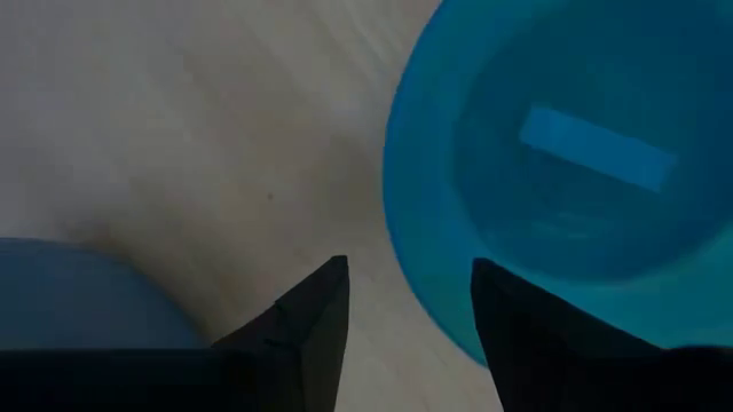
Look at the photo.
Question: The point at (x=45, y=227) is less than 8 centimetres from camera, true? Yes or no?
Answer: no

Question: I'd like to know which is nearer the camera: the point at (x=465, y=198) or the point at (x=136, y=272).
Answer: the point at (x=465, y=198)

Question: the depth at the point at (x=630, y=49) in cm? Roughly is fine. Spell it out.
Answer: eleven centimetres

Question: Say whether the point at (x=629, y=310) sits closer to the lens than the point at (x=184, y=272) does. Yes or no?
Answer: yes

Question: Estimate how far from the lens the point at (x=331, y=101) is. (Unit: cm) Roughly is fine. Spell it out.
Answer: thirteen centimetres

